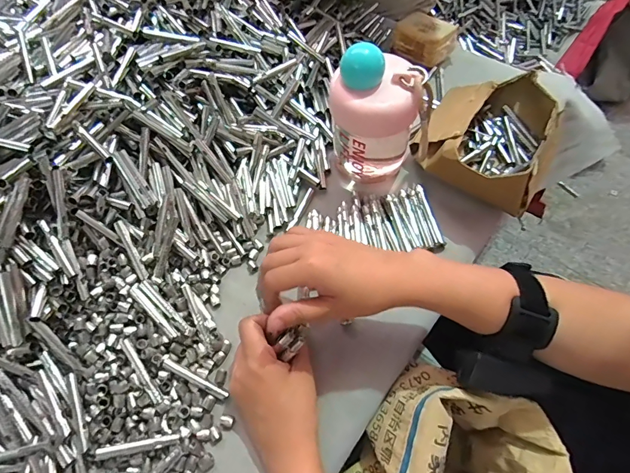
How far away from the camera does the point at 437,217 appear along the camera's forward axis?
0.445 metres

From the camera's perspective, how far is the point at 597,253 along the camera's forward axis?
1153mm

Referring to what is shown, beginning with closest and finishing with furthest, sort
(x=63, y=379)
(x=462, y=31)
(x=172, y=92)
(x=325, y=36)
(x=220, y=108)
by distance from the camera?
(x=63, y=379)
(x=172, y=92)
(x=220, y=108)
(x=325, y=36)
(x=462, y=31)

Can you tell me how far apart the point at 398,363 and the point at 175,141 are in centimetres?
32.9

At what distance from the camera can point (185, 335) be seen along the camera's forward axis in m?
0.378

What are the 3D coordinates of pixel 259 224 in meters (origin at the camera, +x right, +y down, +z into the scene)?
(-0.065, -0.015, 0.450)

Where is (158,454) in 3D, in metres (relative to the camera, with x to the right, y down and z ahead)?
(-0.135, 0.186, 0.339)

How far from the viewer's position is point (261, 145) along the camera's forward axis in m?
0.472

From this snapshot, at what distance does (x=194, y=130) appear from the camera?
445mm

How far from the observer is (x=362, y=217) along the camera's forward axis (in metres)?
0.437

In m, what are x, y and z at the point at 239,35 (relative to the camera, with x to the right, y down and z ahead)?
(-0.103, -0.272, 0.500)

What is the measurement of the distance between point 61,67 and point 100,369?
336mm

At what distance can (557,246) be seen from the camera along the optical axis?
116.3 cm

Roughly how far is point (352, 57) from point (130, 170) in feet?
0.839

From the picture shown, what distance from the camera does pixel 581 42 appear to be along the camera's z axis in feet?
3.061

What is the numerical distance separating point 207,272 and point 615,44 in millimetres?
1630

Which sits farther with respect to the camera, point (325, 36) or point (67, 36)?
point (325, 36)

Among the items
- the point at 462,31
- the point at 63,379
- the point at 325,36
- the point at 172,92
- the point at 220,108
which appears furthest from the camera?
the point at 462,31

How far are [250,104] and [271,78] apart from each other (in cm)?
4.5

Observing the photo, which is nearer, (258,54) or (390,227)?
(390,227)

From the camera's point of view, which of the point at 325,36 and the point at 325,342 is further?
the point at 325,36

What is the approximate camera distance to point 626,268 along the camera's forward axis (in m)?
1.127

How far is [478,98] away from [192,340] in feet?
1.404
